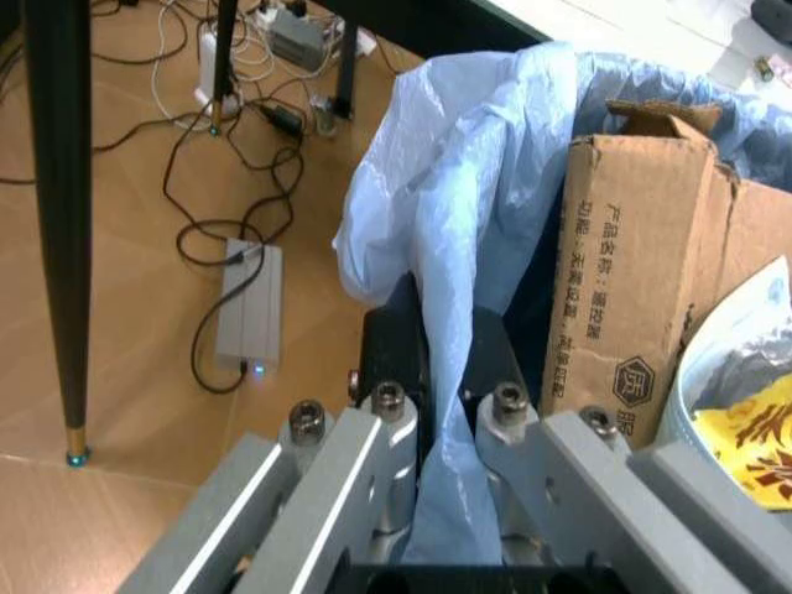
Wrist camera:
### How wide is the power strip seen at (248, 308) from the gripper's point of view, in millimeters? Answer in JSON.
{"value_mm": 124}

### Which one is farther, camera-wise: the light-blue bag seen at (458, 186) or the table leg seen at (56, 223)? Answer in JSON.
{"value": "table leg"}

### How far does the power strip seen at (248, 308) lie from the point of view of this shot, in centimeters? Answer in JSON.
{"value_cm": 91.1}

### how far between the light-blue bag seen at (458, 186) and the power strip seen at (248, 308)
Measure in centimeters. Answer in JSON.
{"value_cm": 87.6}

